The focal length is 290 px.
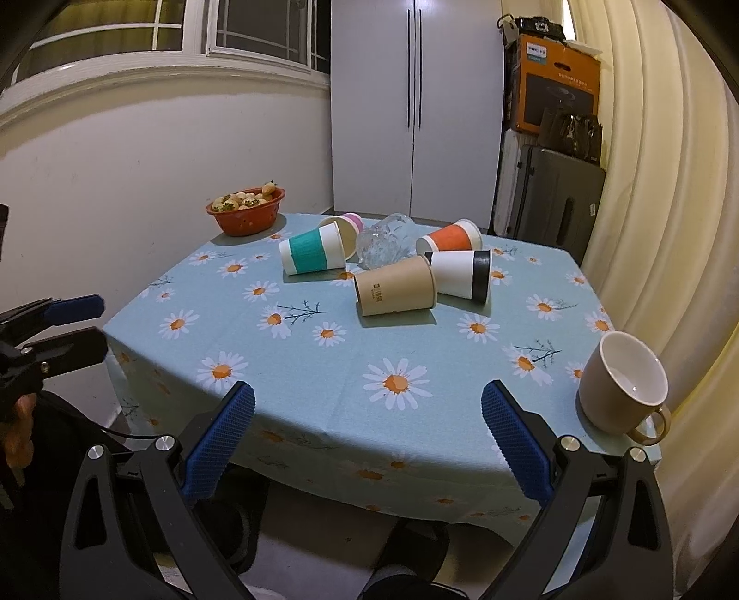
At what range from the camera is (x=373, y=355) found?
298 millimetres

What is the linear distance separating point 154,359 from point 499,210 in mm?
1668

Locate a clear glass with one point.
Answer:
(386,240)

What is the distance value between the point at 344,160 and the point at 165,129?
3.949ft

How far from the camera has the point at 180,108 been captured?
0.556m

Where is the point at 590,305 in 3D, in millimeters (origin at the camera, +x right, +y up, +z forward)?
(373, 3, 362)

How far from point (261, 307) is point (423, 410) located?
0.248 meters

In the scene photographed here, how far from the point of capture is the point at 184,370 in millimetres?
270

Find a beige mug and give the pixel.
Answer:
(621, 389)

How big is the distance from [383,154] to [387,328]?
1.500 metres

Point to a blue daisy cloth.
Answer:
(296,360)

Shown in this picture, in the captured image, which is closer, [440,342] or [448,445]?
[448,445]

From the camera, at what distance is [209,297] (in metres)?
0.385

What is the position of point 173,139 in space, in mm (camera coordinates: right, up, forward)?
(-568, 495, 585)

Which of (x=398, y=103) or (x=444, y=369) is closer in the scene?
(x=444, y=369)

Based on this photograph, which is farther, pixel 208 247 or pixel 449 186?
pixel 449 186

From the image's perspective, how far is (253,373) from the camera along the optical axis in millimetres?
274

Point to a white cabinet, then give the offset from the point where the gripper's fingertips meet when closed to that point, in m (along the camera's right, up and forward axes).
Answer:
[416, 106], offset (0.281, 1.156, 1.152)

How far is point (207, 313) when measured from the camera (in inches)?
14.01

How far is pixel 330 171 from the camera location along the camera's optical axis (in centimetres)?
171.3

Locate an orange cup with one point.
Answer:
(451, 238)

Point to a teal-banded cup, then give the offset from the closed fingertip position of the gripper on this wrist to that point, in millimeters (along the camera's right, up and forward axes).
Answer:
(312,252), offset (-78, 115, 268)

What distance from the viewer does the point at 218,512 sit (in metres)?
0.335
